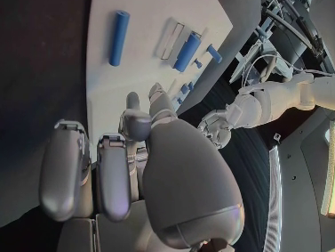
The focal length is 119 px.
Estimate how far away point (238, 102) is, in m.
0.332
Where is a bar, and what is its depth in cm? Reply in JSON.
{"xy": [117, 36], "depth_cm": 10.5}
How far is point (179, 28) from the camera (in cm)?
15.3
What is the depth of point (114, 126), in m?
0.257
